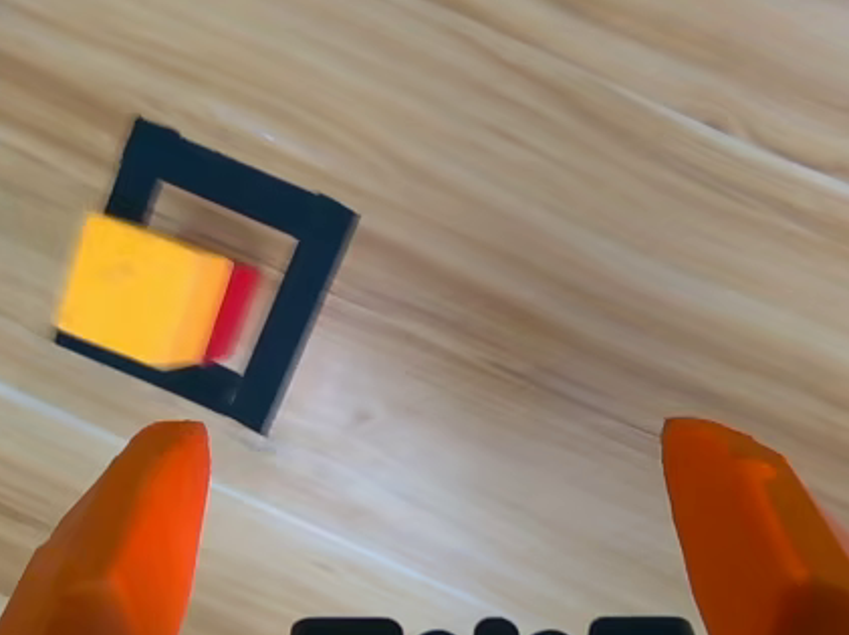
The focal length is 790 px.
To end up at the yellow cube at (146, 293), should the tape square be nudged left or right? left
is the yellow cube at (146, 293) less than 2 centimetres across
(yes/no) No
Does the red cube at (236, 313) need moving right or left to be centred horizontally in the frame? right
